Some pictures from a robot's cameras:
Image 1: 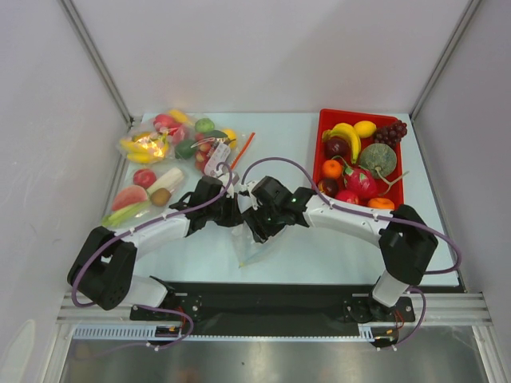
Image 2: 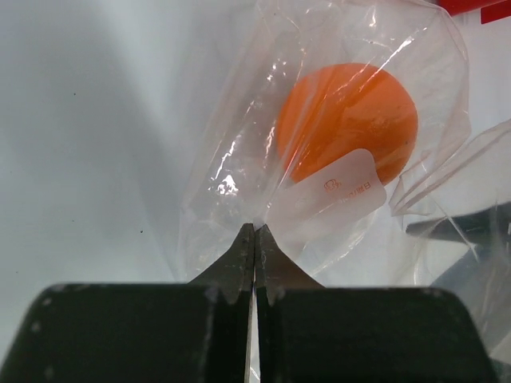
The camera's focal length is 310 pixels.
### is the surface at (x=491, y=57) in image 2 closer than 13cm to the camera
no

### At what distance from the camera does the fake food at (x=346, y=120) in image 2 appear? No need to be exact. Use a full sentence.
The depth of the fake food at (x=346, y=120) in image 2 is 18cm.

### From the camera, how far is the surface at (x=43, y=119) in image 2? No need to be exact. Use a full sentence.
The depth of the surface at (x=43, y=119) in image 2 is 15cm.

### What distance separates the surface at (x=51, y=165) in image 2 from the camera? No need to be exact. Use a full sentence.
The image puts the surface at (x=51, y=165) in image 2 at a depth of 15cm.

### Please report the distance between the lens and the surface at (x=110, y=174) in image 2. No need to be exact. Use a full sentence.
The surface at (x=110, y=174) in image 2 sits 17cm from the camera.

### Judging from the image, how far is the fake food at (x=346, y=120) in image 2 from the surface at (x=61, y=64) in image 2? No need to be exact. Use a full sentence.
The real-world distance between the fake food at (x=346, y=120) in image 2 and the surface at (x=61, y=64) in image 2 is approximately 15cm.

